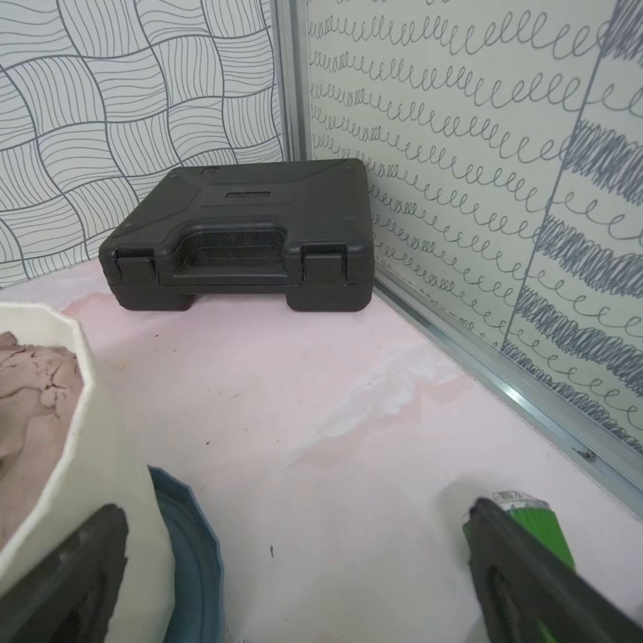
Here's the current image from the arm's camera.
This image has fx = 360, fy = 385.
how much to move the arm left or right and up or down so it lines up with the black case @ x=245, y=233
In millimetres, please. left: 42, up: 7
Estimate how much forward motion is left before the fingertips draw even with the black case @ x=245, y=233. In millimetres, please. 244
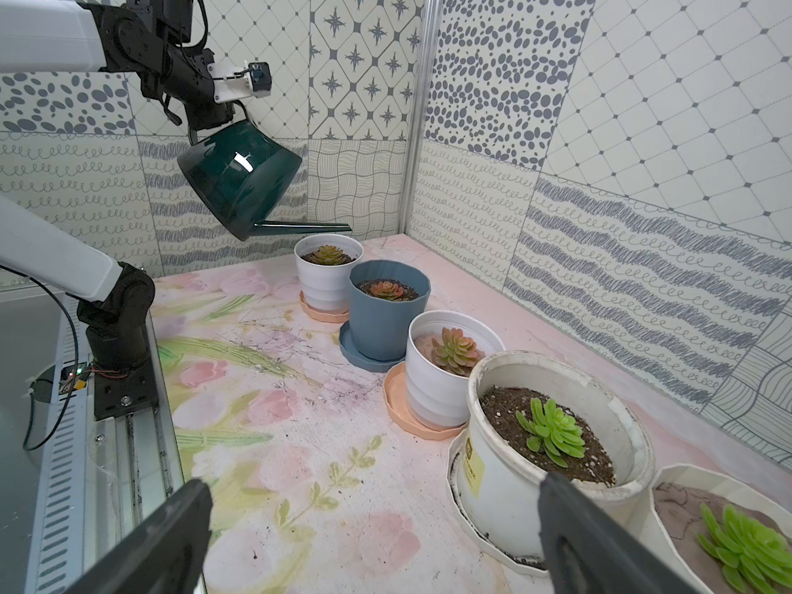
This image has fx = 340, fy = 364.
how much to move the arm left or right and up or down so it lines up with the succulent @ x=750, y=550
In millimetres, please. right: 288, down: 191
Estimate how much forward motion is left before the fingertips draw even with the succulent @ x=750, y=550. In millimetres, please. 93
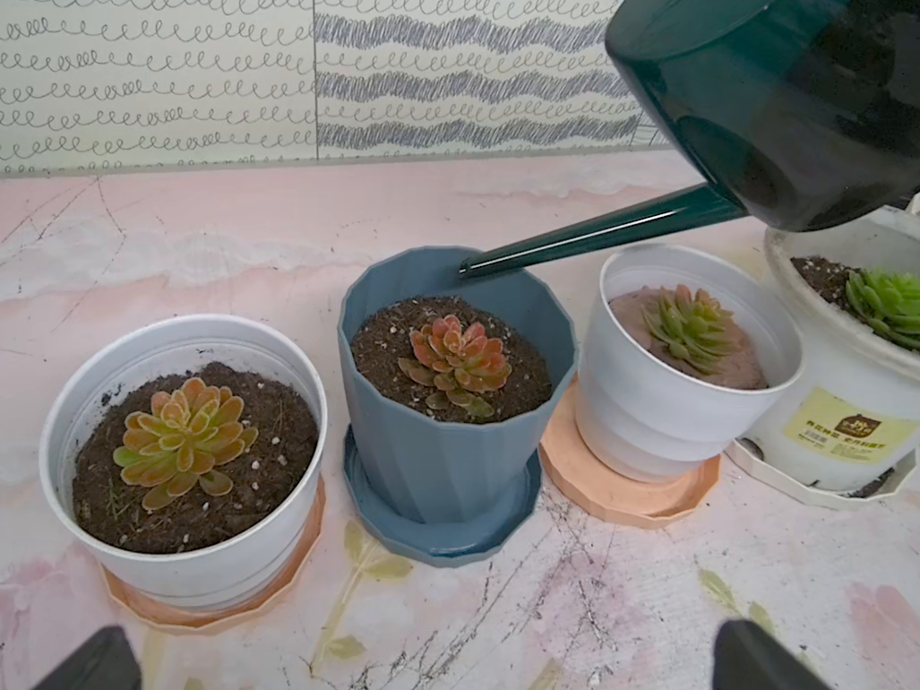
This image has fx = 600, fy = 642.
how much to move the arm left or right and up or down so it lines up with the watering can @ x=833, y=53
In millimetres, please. right: 168, up: 66
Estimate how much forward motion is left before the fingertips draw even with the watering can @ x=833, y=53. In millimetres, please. 204
